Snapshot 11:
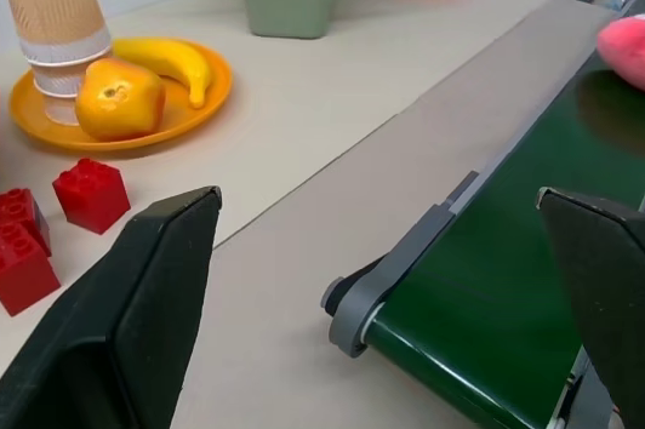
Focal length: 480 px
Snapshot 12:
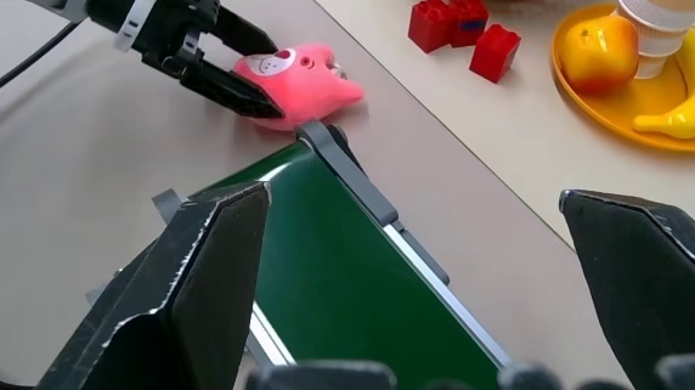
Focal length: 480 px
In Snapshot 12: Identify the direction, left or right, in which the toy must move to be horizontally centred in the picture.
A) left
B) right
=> A
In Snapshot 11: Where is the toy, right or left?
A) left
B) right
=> A
